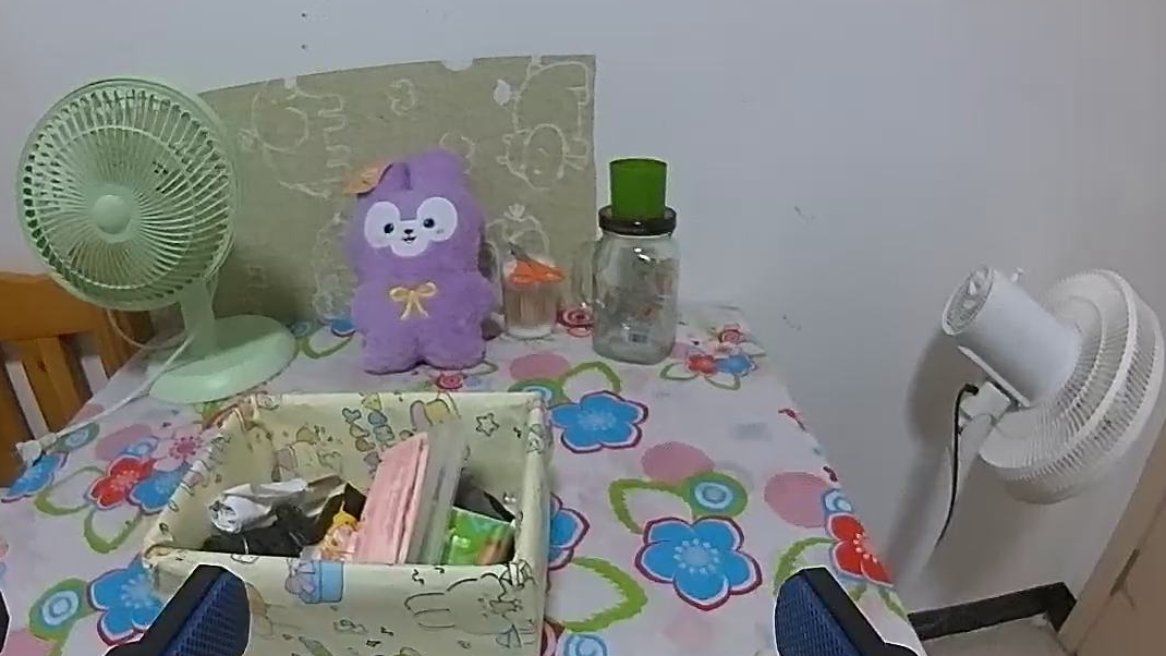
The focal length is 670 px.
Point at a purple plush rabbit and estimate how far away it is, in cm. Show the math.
Pixel: (421, 301)
Edge pixels: (356, 273), (479, 253)
Size in the image = √((479 − 356)² + (273 − 253)²) = 125 px
Real size ≈ 11.9 cm
Distance from the camera = focal length × real size ÷ size in the image = 670 × 11.9 ÷ 125 = 63.8 cm
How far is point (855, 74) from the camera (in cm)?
60.6
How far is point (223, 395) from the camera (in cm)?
61.7
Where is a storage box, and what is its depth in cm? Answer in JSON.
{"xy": [349, 626], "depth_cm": 29.3}
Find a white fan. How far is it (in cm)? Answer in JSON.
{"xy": [1075, 364], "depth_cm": 53.3}
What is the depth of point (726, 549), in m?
0.408
